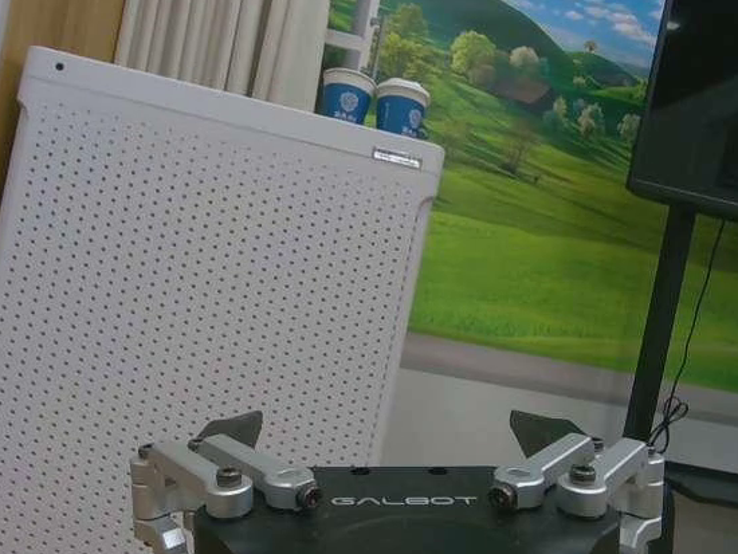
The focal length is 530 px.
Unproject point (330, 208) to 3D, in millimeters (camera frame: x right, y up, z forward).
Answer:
(-52, 90, 713)

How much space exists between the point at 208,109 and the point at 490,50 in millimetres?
815

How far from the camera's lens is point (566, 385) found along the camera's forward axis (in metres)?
1.282

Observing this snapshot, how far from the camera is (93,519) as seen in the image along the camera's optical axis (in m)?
0.661

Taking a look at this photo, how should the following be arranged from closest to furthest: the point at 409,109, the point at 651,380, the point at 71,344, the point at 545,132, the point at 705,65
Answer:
the point at 71,344, the point at 409,109, the point at 705,65, the point at 651,380, the point at 545,132

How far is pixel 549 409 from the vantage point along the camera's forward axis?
4.181 ft

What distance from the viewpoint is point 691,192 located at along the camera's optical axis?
106.5cm

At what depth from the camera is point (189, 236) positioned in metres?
0.684

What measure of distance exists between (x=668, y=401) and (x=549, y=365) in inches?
12.15

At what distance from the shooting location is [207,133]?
68.9cm

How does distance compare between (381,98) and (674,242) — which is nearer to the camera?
(381,98)

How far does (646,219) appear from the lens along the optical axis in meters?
1.318

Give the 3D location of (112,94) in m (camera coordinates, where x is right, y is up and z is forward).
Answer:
(-0.326, 0.231, 0.672)

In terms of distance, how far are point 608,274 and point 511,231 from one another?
269 mm

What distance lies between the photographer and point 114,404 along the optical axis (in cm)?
66.7

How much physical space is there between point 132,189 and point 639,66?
1.224 meters

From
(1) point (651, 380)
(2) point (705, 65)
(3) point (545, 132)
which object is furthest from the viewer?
(3) point (545, 132)

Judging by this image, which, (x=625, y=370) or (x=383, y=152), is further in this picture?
(x=625, y=370)

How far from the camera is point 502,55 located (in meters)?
1.266

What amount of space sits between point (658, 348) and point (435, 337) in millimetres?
494

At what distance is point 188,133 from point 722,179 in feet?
3.329

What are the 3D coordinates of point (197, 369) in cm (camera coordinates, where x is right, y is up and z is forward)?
(-22.4, -12.2, 68.3)

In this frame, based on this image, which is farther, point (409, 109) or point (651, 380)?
point (651, 380)
